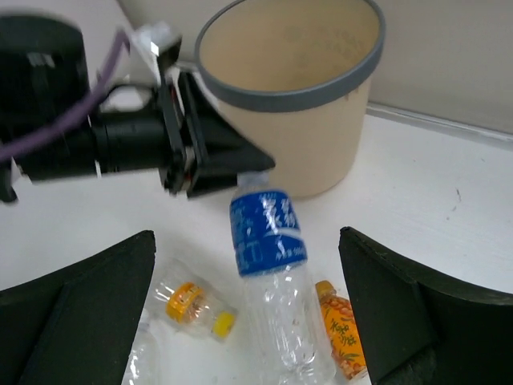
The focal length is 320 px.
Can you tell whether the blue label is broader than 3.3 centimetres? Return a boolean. True
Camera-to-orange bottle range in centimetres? 39.0 centimetres.
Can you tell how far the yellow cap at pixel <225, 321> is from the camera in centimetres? 43.6 centimetres.
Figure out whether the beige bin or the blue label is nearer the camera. The blue label.
